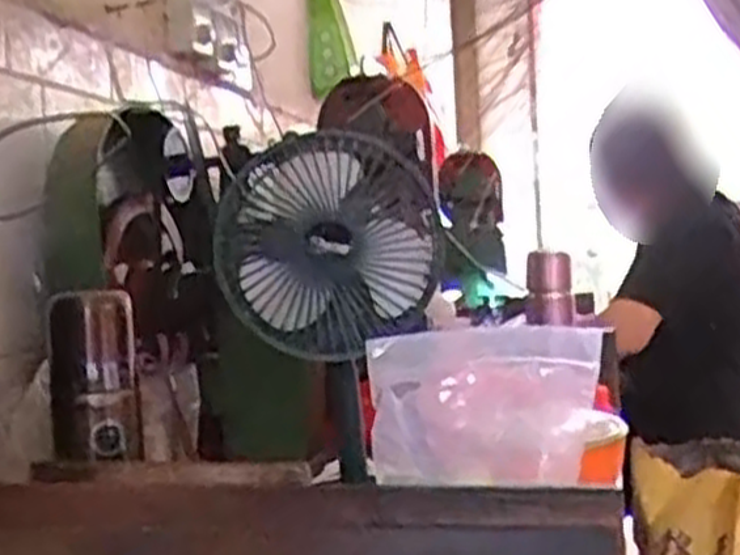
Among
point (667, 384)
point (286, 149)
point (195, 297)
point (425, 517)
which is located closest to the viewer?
point (425, 517)

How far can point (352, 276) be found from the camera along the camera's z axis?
2.464 feet

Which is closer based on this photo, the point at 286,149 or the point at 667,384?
the point at 286,149

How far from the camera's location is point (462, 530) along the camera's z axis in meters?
0.605

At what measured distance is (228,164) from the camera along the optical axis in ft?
4.353

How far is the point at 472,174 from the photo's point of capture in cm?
273.2

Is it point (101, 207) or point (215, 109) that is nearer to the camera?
point (101, 207)

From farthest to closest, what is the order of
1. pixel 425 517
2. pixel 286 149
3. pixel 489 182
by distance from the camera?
pixel 489 182 > pixel 286 149 > pixel 425 517

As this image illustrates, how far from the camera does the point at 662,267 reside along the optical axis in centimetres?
209.7

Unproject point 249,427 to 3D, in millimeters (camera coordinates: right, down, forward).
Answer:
(-141, 175, 1210)

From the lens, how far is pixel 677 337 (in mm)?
2058

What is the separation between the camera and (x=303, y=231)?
2.466 ft

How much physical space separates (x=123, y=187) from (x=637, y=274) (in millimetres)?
1184

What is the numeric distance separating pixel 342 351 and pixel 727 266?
152.7 centimetres

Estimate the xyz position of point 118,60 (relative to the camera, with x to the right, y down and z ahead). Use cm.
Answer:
(-41.4, -35.7, 169.3)

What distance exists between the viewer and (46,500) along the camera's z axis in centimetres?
65.6

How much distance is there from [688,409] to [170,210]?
1180mm

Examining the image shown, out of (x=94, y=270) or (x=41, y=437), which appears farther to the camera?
(x=94, y=270)

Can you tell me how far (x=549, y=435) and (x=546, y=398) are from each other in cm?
2.4

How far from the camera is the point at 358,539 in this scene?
0.610m

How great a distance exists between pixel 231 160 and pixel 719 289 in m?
1.179

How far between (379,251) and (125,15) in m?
1.099

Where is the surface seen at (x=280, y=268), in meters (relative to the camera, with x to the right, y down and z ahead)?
(-0.064, -0.006, 0.746)
